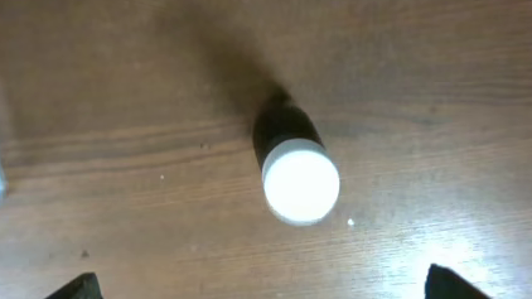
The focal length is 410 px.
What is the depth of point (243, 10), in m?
0.256
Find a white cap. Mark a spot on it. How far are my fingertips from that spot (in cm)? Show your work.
Where the fingertips would meet: pixel (246, 296), depth ≈ 9.5 cm
White cap: pixel (299, 172), depth ≈ 15.9 cm
Ahead = object depth - fingertip depth = 15.9 - 9.5 = 6.4 cm
Right of the fingertips ≈ 2.0 cm
Down from the fingertips ≈ -2.5 cm
Straight-line distance = √(ahead² + right² + down²) = √(6.4² + 2.0² + (-2.5)²) = 7.2 cm
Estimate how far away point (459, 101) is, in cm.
26.5
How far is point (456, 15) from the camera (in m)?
0.255
